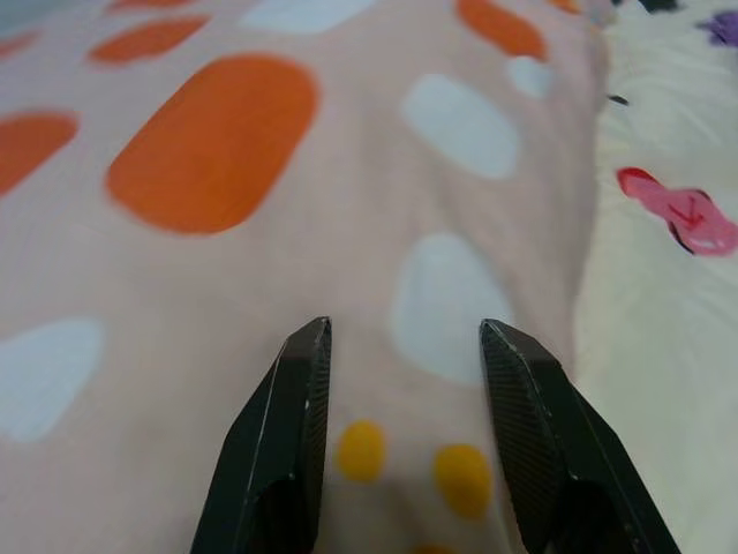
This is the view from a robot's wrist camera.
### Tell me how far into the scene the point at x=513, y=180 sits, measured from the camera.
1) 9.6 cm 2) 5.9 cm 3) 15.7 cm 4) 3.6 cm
3) 15.7 cm

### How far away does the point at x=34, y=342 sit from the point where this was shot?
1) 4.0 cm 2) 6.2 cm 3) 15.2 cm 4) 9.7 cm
4) 9.7 cm

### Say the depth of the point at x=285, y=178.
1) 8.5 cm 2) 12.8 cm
2) 12.8 cm

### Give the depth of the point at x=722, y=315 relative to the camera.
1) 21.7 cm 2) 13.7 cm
1) 21.7 cm

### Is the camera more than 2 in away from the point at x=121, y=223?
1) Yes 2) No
1) Yes

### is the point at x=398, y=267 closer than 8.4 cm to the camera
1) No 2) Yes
1) No

